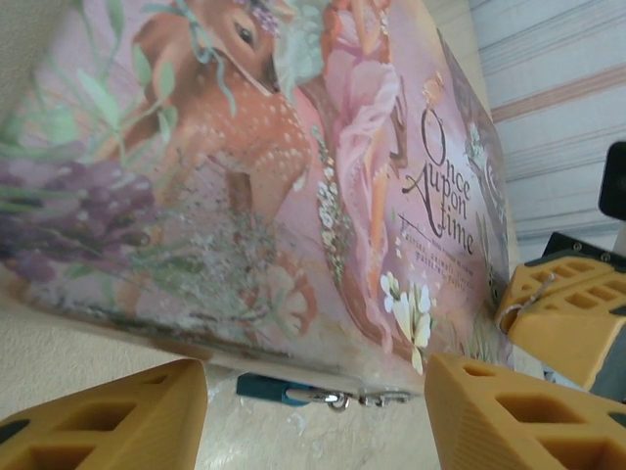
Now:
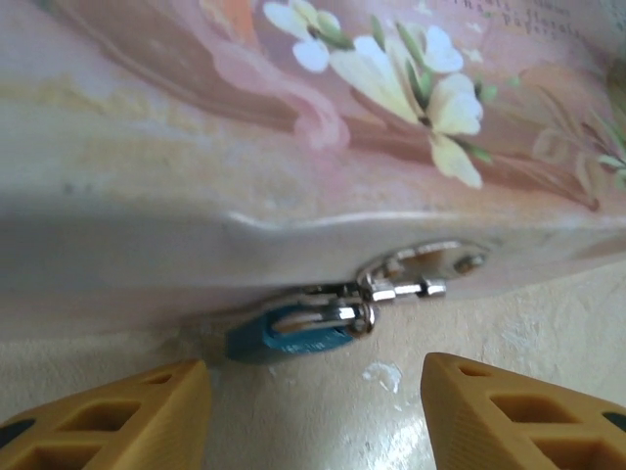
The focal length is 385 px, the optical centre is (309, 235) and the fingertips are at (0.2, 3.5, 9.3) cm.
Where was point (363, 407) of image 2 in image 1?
[280, 440]
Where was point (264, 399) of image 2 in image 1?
[232, 418]
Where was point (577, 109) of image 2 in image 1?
[460, 335]
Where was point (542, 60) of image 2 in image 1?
[456, 305]
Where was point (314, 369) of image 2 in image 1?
[263, 407]
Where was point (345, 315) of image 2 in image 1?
[329, 399]
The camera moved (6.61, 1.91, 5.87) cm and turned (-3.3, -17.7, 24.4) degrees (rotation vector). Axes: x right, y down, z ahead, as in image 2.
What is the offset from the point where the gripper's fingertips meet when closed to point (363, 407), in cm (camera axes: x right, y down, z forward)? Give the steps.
Same point in image 1: (280, 440)
Lens distortion: small
Corrected for the turn = (280, 440) rotated by (3.3, 17.7, -24.4) degrees = (483, 392)
Shift in x = 483 − 363 = 120 px
Pixels from centre = 483 − 309 = 174 px
Depth = (focal length × move right − pixels from centre × move ahead) / shift = (385 × 6.61 − 174 × 5.87) / 120 = (2544.85 − 1021.38) / 120 = 1523.47 / 120 = 12.7 cm
Right of the camera = (x − centre x) × depth / focal length = (363 − 309) × 12.7 / 385 = 1.8 cm
Down from the camera = (y − centre y) × depth / focal length = (407 − 235) × 12.7 / 385 = 5.7 cm
From the fingertips = (right, down, depth) − fingertips = (1.8, 5.7, 12.7) − (0.2, 3.5, 9.3) = (1.6, 2.2, 3.4) cm
Between the fingers? no
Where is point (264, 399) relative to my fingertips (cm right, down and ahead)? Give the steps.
Same point in image 1: (232, 418)
Lens distortion: small
Corrected for the turn = (232, 418) rotated by (3.3, 17.7, -24.4) degrees = (426, 385)
Shift in x = 426 − 264 = 162 px
Pixels from centre = 426 − 309 = 117 px
Depth = (focal length × move right − pixels from centre × move ahead) / shift = (385 × 6.61 − 117 × 5.87) / 162 = (2544.85 − 686.79) / 162 = 1858.06 / 162 = 11.5 cm
Right of the camera = (x − centre x) × depth / focal length = (264 − 309) × 11.5 / 385 = -1.3 cm
Down from the camera = (y − centre y) × depth / focal length = (399 − 235) × 11.5 / 385 = 4.9 cm
From the fingertips = (right, down, depth) − fingertips = (-1.3, 4.9, 11.5) − (0.2, 3.5, 9.3) = (-1.5, 1.4, 2.2) cm
Between the fingers? no
